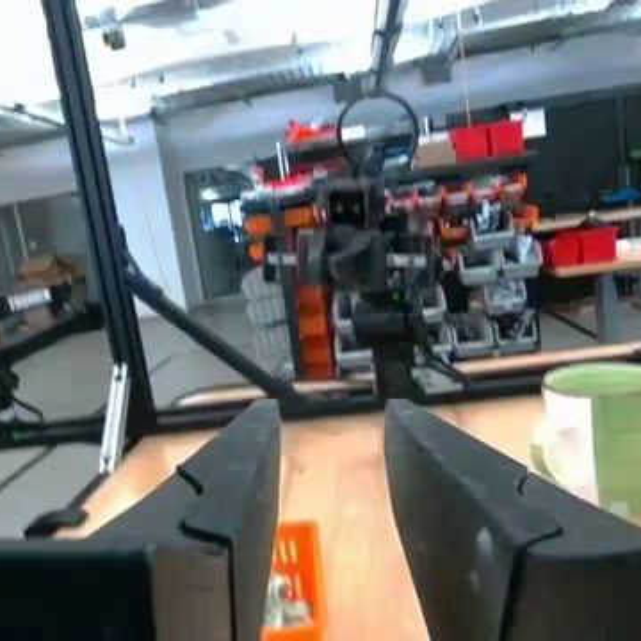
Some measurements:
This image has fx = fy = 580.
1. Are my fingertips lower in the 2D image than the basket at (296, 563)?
No.
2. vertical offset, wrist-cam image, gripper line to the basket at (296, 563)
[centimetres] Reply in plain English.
Offset is 24.2 cm down.
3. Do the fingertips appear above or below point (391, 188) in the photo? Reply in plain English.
In the photo, the fingertips are below point (391, 188).
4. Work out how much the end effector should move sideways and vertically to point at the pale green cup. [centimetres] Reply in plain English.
Slide 23.3 cm to the right and 16.6 cm down.
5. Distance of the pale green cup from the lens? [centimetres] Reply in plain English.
It's about 42.7 cm away.
